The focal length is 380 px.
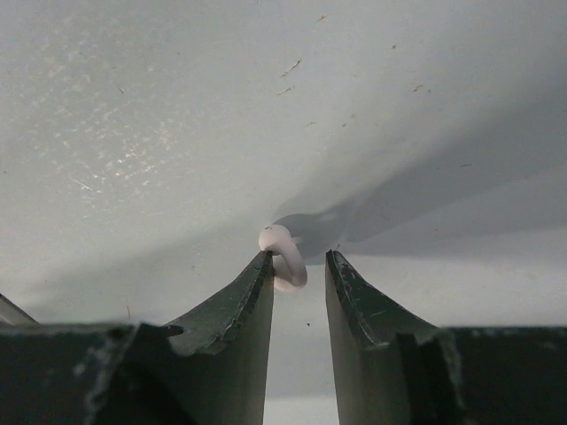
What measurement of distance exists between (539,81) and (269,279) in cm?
9.8

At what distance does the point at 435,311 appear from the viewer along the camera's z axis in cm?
16.6

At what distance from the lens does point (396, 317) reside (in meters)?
0.082

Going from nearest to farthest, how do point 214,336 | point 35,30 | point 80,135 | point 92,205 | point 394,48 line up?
1. point 214,336
2. point 394,48
3. point 35,30
4. point 80,135
5. point 92,205

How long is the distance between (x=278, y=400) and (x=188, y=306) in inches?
3.99

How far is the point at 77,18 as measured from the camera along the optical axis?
11.9 cm

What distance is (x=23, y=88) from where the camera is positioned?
14.1 centimetres

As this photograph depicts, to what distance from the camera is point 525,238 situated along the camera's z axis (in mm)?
132

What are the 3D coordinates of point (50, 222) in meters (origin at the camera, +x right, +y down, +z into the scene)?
(-0.112, 0.005, 0.187)

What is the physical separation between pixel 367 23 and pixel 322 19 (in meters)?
0.012

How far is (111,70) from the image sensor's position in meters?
0.128

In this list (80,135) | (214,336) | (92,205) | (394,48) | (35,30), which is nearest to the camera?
(214,336)

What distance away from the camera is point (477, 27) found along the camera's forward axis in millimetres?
96

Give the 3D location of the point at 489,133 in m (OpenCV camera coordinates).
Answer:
(0.062, -0.024, 0.112)

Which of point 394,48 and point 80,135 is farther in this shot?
point 80,135

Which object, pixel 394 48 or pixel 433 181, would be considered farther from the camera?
pixel 433 181

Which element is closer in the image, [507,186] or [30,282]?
[507,186]

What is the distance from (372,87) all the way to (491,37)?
0.033m

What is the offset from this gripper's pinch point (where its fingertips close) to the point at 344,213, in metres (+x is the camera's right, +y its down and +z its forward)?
(0.017, -0.017, -0.006)

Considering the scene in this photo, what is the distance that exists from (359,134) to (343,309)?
0.193ft

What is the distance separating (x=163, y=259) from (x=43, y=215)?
0.060 m

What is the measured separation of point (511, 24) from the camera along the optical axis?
0.093 m

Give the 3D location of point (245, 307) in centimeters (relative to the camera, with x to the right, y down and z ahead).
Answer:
(-0.9, 2.2, 8.9)

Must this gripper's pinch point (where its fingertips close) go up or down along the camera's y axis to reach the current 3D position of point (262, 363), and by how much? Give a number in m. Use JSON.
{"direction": "down", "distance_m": 0.024}

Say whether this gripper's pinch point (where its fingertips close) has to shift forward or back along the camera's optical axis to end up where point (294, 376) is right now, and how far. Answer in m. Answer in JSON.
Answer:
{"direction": "forward", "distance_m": 0.080}

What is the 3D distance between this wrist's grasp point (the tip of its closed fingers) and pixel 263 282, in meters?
0.041

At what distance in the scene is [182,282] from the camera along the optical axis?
0.636ft
